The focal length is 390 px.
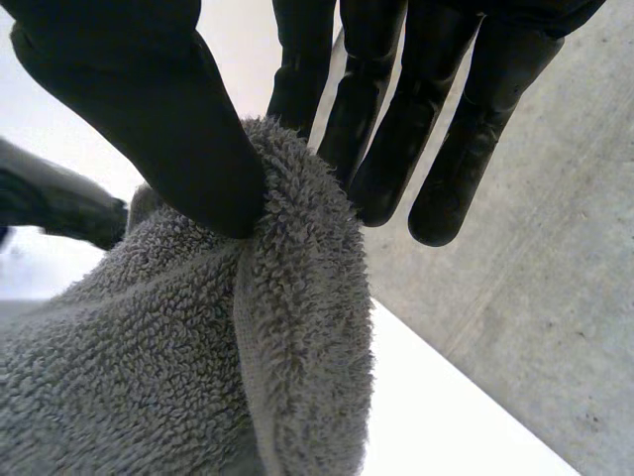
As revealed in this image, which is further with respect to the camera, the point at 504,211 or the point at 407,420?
the point at 504,211

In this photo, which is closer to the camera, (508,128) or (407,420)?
(407,420)

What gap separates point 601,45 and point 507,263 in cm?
34.8

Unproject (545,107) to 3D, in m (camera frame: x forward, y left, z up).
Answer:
(0.611, -0.366, 0.201)

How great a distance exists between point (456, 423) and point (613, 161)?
432mm

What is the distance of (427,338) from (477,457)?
0.242 m

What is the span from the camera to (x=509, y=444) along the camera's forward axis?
0.542m

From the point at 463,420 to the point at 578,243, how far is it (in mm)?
309

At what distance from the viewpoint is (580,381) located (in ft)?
1.838

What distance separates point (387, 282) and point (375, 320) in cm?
9.9

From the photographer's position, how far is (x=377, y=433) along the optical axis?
1.491 feet

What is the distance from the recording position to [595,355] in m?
0.550

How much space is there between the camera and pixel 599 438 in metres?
0.542

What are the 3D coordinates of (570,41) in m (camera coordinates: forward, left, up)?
(0.594, -0.394, 0.297)

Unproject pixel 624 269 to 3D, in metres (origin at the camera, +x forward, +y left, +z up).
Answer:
(0.535, -0.431, -0.048)

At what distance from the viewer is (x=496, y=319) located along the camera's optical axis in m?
0.640

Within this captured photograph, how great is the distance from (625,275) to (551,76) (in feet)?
1.043

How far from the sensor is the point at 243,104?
2.775ft

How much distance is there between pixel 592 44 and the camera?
57.4 centimetres

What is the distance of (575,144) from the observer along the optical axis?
582 millimetres
